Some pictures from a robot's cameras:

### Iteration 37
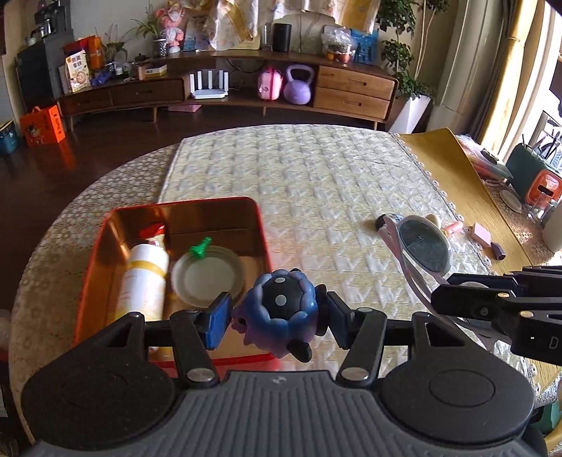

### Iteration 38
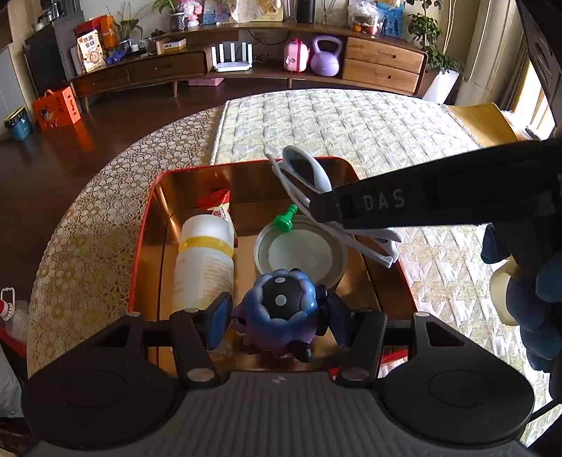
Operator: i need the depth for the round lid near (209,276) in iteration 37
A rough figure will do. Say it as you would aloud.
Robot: twenty-six centimetres
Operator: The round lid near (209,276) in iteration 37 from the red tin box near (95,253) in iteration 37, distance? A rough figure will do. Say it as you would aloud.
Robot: thirteen centimetres
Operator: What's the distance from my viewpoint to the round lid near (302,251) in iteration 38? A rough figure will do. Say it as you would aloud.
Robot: twenty-one centimetres
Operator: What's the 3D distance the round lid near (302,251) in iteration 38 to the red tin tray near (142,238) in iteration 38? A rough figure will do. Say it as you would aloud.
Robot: twelve centimetres
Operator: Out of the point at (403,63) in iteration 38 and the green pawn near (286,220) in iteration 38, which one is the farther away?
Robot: the point at (403,63) in iteration 38
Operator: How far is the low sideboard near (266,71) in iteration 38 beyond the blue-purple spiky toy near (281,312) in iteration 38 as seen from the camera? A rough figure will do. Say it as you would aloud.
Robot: one hundred twenty-nine centimetres
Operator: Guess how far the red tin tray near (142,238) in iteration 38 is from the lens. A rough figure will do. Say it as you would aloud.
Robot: eighteen centimetres
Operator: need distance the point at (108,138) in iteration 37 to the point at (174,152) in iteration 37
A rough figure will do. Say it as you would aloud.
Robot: one hundred forty-six centimetres
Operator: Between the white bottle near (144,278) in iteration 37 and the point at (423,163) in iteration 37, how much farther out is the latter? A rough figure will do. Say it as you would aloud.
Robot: thirty-one centimetres
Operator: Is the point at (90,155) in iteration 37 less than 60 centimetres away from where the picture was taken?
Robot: no
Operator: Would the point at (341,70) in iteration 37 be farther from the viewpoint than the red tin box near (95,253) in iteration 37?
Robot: yes
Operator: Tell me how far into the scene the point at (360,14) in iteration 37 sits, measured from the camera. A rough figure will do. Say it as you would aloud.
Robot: one hundred eighteen centimetres
